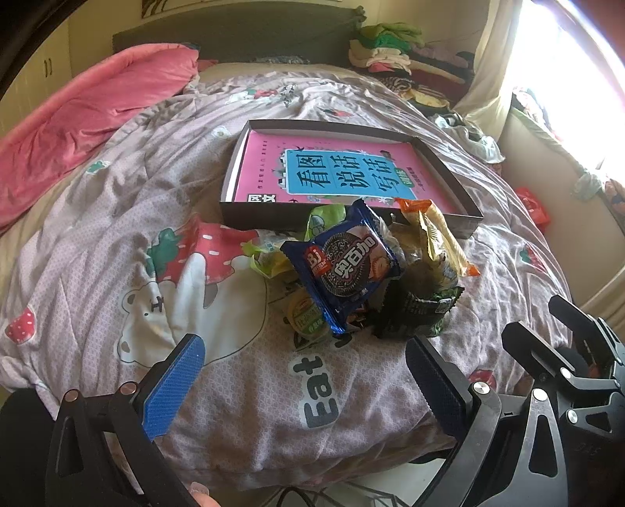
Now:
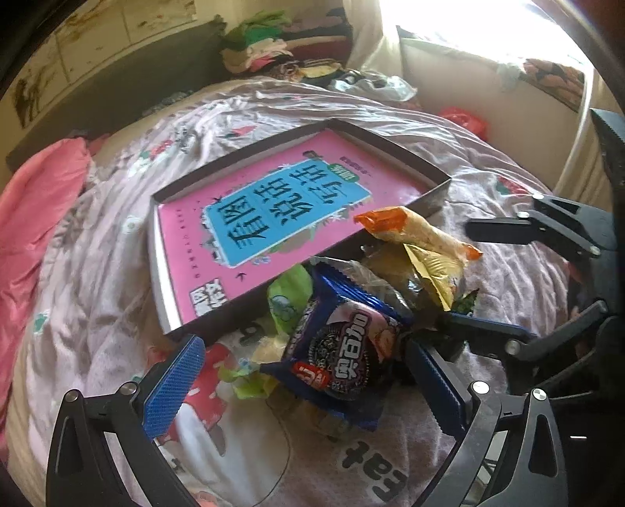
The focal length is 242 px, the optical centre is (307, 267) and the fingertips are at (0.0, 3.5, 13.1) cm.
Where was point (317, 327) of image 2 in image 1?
[339, 231]
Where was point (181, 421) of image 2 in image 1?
[188, 268]
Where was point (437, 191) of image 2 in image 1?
[466, 219]
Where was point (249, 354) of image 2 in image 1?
[275, 242]
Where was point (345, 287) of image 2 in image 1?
[369, 220]
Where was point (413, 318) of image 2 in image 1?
[405, 268]
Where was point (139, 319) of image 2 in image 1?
[194, 197]
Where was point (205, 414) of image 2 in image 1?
[211, 272]
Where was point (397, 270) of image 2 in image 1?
[409, 243]
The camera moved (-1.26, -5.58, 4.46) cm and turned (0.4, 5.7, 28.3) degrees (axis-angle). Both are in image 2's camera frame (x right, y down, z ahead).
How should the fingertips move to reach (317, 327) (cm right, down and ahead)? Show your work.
In image 1: (339, 231)
Lens distortion: small
With the camera's turn undone = (339, 231) rotated by (-0.4, -5.7, -28.3) degrees = (295, 228)
Disparity in y = 228 − 327 = -99 px
Pixels from centre = 228 − 267 = -39 px
Depth = (focal length × move down − pixels from centre × move ahead) / disparity = (242 × (-5.58) − (-39) × 4.46) / (-99) = (-1350.36 − (-173.94)) / (-99) = -1176.42 / (-99) = 11.9 cm
Right of the camera = (x − centre x) × depth / focal length = (317 − 307) × 11.9 / 242 = 0.5 cm
Down from the camera = (y − centre y) × depth / focal length = (327 − 267) × 11.9 / 242 = 3.0 cm
From the fingertips = (right, down, depth) − fingertips = (0.5, 3.0, 11.9) − (0.0, 3.5, 13.1) = (0.5, -0.5, -1.2) cm
Is that point where the fingertips would close? yes
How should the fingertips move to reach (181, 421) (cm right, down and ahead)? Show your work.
In image 1: (188, 268)
Lens distortion: too large to triangulate
Depth by eye ≈ 12.4 cm
Right of the camera ≈ -8.7 cm
Down from the camera ≈ 10.7 cm
From the fingertips = (right, down, depth) − fingertips = (-8.7, 10.7, 12.4) − (0.0, 3.5, 13.1) = (-8.7, 7.2, -0.7) cm
Is that point where the fingertips would close? no
